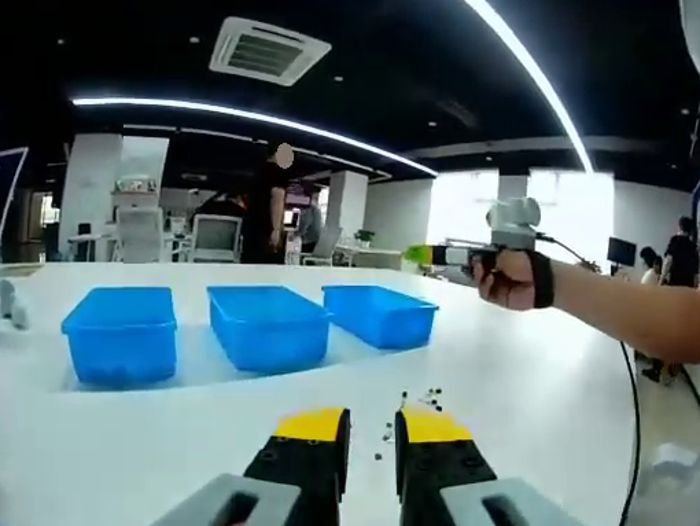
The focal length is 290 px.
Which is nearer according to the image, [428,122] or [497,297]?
[497,297]

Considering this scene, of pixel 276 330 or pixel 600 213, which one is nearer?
pixel 276 330

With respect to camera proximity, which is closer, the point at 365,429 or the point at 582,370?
the point at 365,429

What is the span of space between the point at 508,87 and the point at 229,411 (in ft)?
10.938

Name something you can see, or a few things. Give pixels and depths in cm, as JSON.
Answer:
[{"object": "resistors", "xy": [435, 403], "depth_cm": 23.8}, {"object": "wide white counter", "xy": [551, 378], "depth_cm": 28.5}]

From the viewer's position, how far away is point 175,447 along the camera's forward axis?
0.446 ft

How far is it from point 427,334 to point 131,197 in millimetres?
3996

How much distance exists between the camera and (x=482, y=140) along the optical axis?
150.11 inches

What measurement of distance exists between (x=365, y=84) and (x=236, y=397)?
10.830 feet

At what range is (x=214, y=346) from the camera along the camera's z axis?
310 mm

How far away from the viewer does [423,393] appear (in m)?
0.257

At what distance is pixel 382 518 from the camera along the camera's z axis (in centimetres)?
10.8

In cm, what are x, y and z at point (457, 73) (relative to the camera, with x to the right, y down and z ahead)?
(103.0, -189.9, 226.9)

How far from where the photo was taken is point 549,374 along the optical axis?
0.980 ft

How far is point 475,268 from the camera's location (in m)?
0.340

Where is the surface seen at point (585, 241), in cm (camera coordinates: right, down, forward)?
(359.0, -40.1, 334.2)

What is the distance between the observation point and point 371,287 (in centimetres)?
55.2

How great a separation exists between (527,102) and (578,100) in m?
0.622
